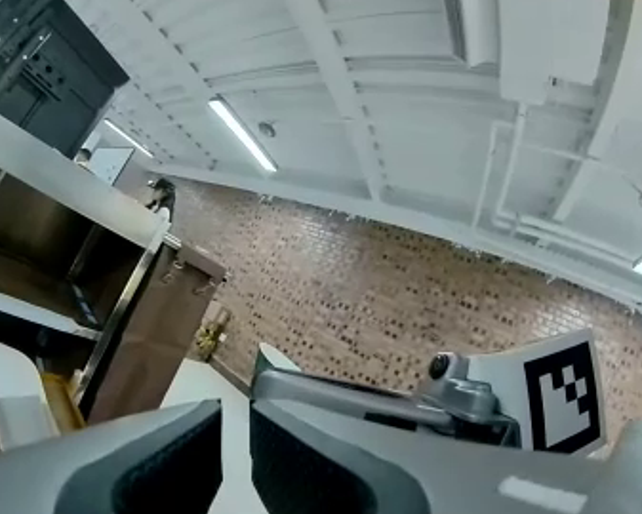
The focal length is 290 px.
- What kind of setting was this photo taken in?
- It was taken indoors, in a room with a white ceiling.
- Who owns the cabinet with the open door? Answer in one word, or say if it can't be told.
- Unknown
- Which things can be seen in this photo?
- A dark gripper, a black-and-white square marker, an open cabinet with a brown door, a brick wall, ceiling lights and white pipes.
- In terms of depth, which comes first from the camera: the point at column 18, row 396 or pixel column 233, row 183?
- the point at column 18, row 396
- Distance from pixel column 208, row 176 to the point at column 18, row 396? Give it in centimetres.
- 522 centimeters
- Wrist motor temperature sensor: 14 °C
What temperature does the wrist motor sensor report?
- 14 °C
